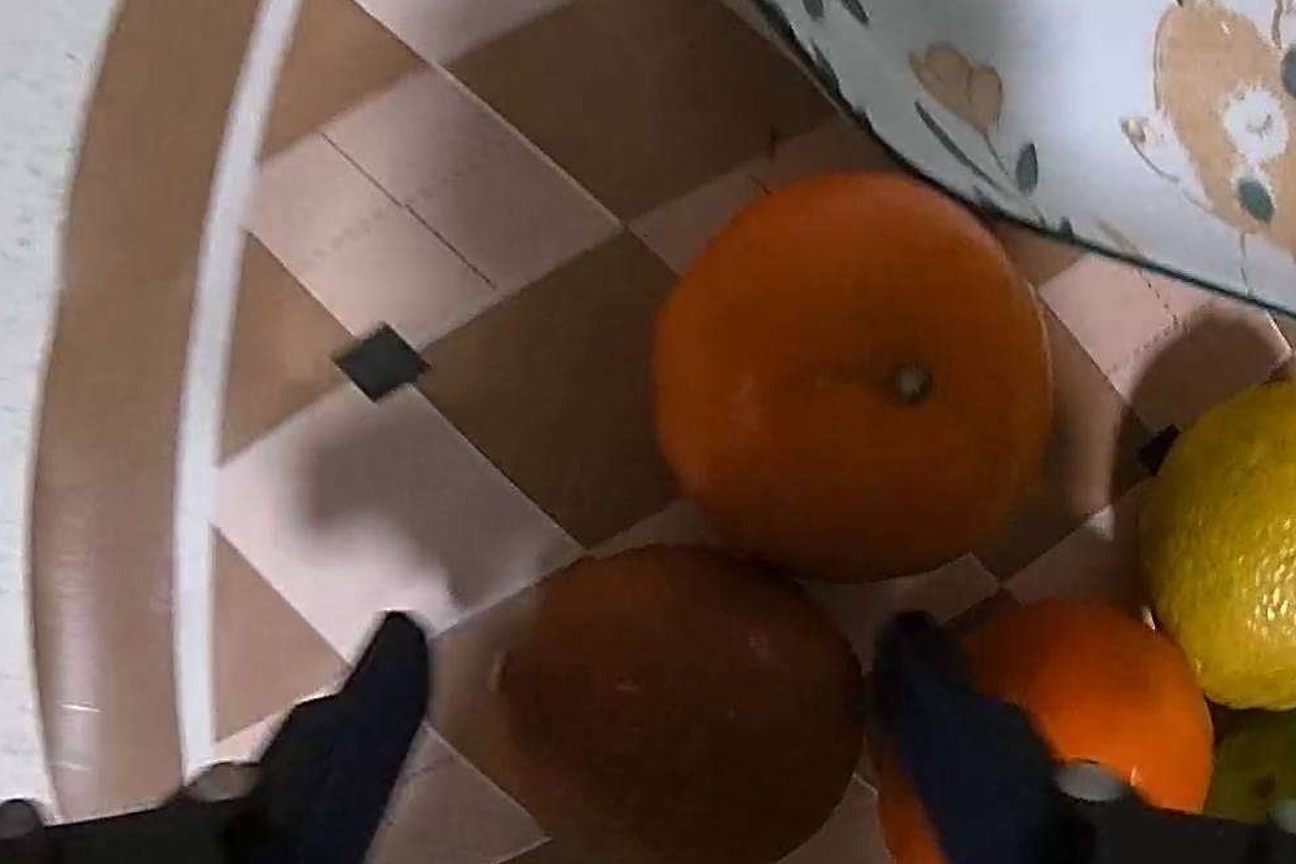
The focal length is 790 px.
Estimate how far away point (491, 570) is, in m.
0.14
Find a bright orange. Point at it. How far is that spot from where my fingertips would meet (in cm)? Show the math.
Where the fingertips would meet: pixel (647, 617), depth ≈ 13.1 cm
Bright orange: pixel (849, 354), depth ≈ 9.7 cm
Ahead = object depth - fingertip depth = 9.7 - 13.1 = -3.4 cm
Right of the fingertips ≈ 2.5 cm
Down from the fingertips ≈ -4.2 cm
Straight-line distance = √(ahead² + right² + down²) = √((-3.4)² + 2.5² + (-4.2)²) = 6.0 cm
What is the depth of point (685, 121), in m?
0.14
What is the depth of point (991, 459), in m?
0.10
